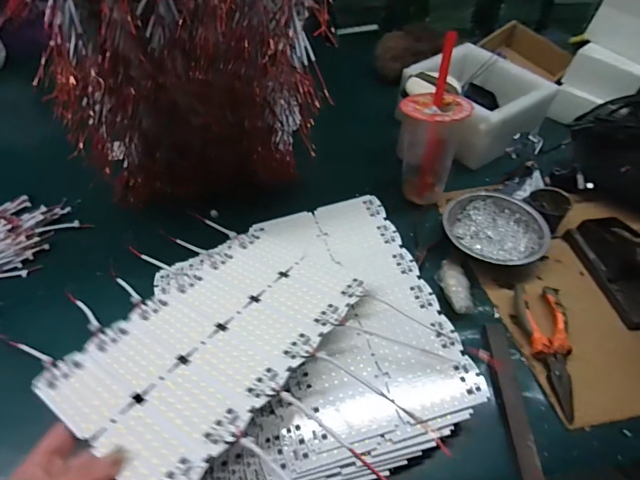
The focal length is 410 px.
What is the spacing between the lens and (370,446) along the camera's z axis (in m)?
0.373

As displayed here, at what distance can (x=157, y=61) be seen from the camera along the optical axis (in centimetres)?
48.4

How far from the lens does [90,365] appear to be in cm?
36.3

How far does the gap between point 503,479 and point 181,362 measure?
0.317 meters

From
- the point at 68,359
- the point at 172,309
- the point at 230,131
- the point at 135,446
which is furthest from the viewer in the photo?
the point at 230,131

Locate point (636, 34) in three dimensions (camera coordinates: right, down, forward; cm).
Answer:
(49.1, -31.8, 70.1)

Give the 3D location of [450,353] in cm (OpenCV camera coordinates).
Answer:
(13.1, 11.6, 42.3)

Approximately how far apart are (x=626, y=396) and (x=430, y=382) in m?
0.215

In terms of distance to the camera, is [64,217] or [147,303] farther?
[64,217]

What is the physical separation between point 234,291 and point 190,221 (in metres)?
0.178

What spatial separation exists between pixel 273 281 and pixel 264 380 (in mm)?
132

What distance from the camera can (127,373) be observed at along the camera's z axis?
0.356m

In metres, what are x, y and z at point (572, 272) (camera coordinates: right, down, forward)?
(0.320, 0.044, 0.551)

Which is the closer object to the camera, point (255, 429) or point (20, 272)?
point (255, 429)

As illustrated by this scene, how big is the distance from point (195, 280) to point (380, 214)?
25.3cm

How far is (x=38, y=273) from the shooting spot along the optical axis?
50.6 cm

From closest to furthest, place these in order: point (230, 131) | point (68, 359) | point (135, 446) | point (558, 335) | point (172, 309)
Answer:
point (135, 446) < point (68, 359) < point (172, 309) < point (558, 335) < point (230, 131)

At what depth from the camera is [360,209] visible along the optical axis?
565 mm

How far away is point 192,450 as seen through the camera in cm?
30.2

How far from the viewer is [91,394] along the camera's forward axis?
33.9 centimetres

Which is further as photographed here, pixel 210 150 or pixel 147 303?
pixel 210 150

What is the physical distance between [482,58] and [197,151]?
1.703ft

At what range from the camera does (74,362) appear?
36.5 cm
